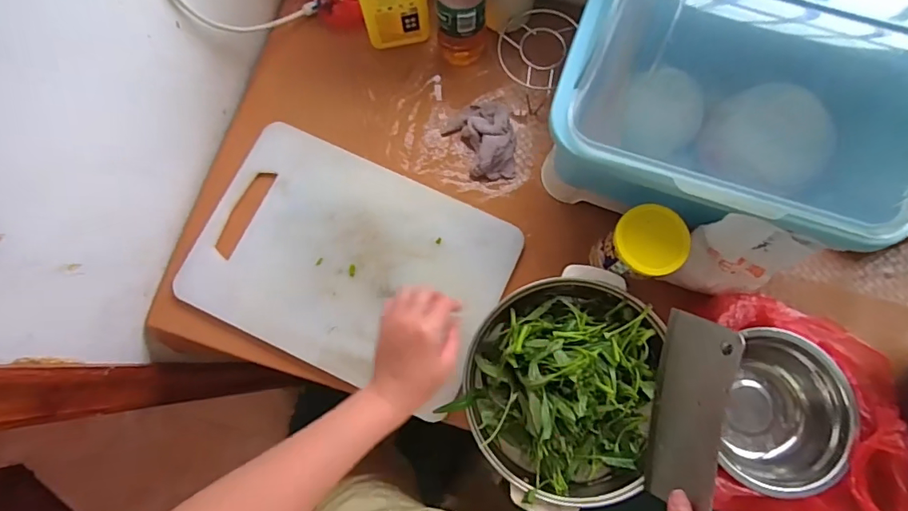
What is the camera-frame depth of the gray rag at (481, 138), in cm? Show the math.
Edges: (482, 102), (482, 180)
Physical span across the line of sight ≈ 10.4 cm
Span in pixels = 180 − 102 = 78 px
Focal length ≈ 500 px
Distance from the camera = focal length × physical span ÷ span in pixels = 500 × 10.4 ÷ 78 = 66.7 cm
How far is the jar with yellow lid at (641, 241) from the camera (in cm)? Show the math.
Edges: (590, 254), (690, 254)
Physical span across the line of sight ≈ 11.4 cm
Span in pixels = 690 − 590 = 100 px
Distance from the camera = focal length × physical span ÷ span in pixels = 500 × 11.4 ÷ 100 = 57.0 cm
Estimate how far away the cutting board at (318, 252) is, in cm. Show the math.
Edges: (221, 199), (481, 323)
Physical span across the line of sight ≈ 36.2 cm
Span in pixels = √((481 − 221)² + (323 − 199)²) = 288 px
Distance from the camera = focal length × physical span ÷ span in pixels = 500 × 36.2 ÷ 288 = 62.8 cm
